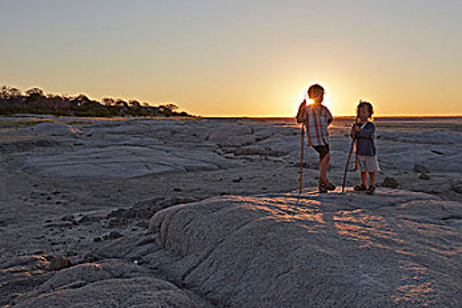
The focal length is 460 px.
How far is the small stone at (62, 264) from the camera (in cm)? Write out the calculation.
Opposite edges: (50, 263), (72, 263)
Physical size ≈ 28.4 cm
Size in pixels = 72 - 50 = 22 px
Distance = focal length · physical size / size in pixels = 460 · 28.4 / 22 = 593.8 cm
